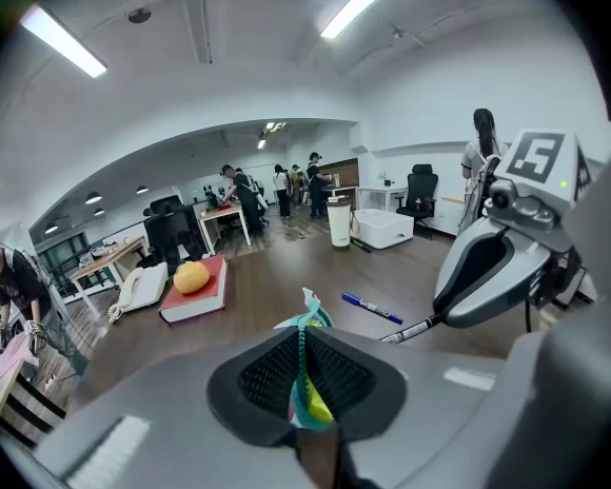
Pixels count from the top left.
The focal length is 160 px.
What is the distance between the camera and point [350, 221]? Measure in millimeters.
Approximately 561 mm.
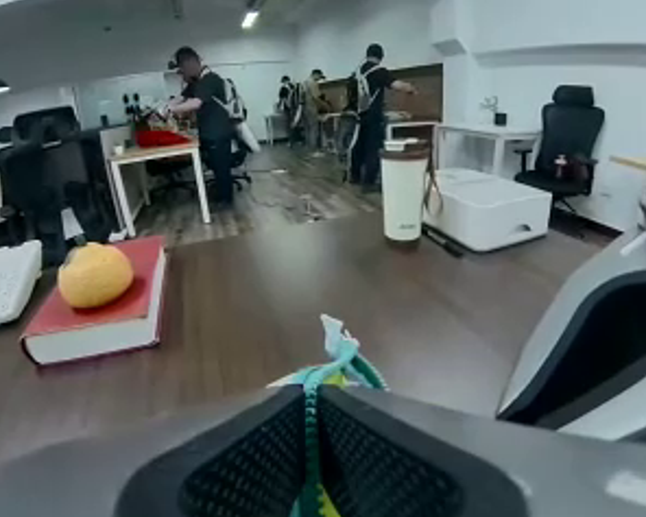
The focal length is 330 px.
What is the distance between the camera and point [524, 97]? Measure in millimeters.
Approximately 2545 mm.
